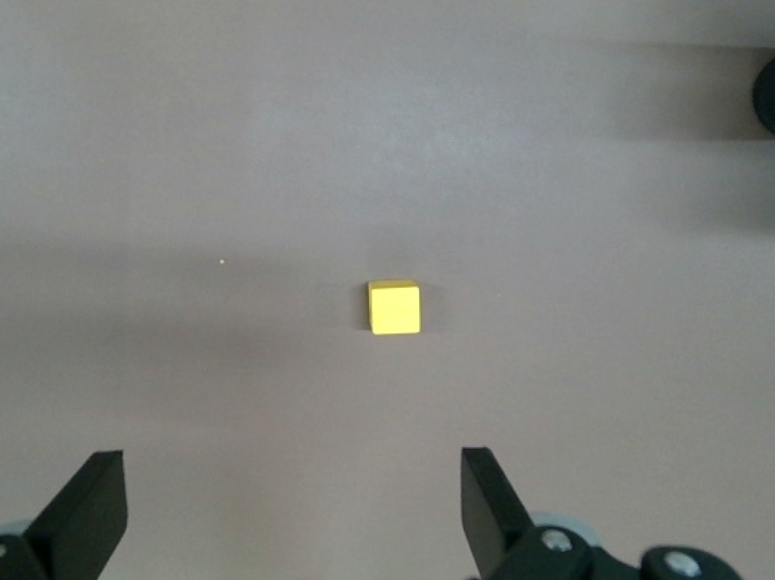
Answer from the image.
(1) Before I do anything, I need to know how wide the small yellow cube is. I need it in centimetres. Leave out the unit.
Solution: 5.2
